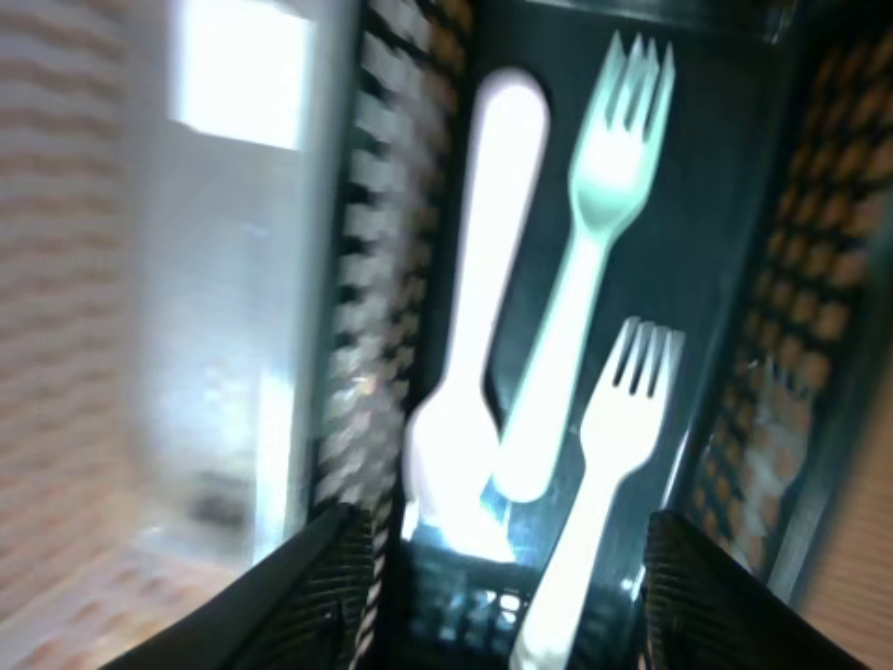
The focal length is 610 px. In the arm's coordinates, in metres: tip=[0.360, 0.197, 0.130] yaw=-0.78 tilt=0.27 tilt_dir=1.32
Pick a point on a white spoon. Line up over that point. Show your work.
White spoon: pixel (449, 428)
Going straight down, the gripper lands at: (553, 366)
Offset right in the image ≈ -0.038 m
Offset up in the image ≈ -0.025 m
Image right, in the arm's axes = (cos(yaw), sin(yaw)) = (cos(-0.78), sin(-0.78)) = (0.711, -0.703)
Image up, in the arm's axes = (-sin(yaw), cos(yaw)) = (0.703, 0.711)
Move = offset right × image right + offset up × image up = -0.038 × (0.711, -0.703) + (-0.025) × (0.703, 0.711) = (-0.045, 0.009) m
Target = tip + move = (0.360, 0.197) + (-0.045, 0.009) = (0.315, 0.206) m
Length of the move = √((-0.045)² + 0.009²) = 0.046 m
Lined up already (within 0.02 m)? 0.046 ≥ 0.02, so no
